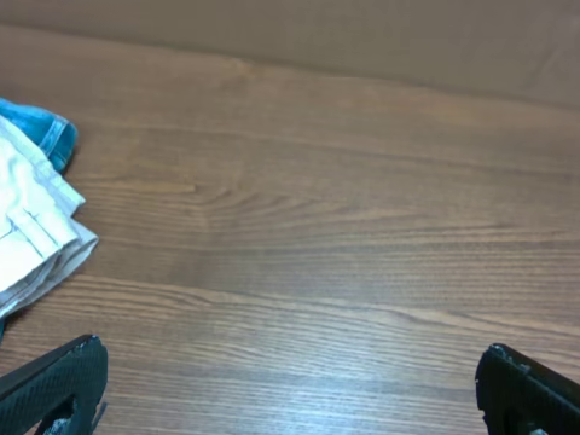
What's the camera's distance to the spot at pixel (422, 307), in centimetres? roughly 38.6 cm
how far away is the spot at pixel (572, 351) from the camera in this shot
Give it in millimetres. roughly 377 mm
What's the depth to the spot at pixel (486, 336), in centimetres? roughly 37.6 cm
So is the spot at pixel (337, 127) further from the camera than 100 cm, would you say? no
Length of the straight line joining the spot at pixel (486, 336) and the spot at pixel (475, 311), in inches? roughly 1.0 in
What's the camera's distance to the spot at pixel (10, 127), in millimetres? roughly 378 mm
